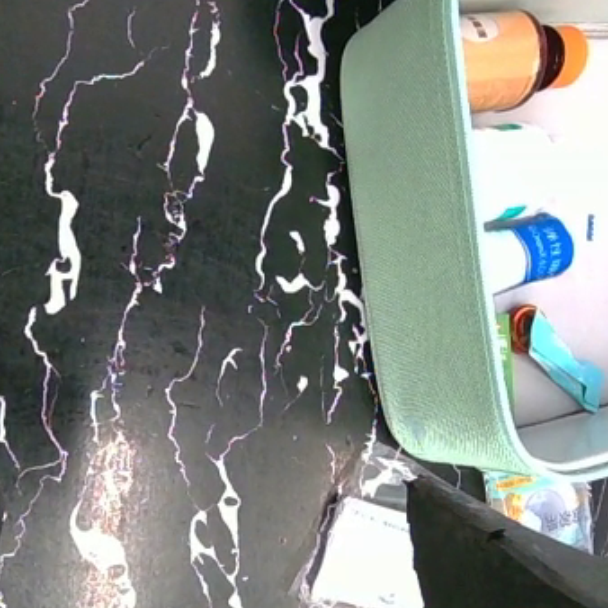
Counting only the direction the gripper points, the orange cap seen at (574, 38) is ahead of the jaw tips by 26.7 centimetres.
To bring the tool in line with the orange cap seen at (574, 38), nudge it right.
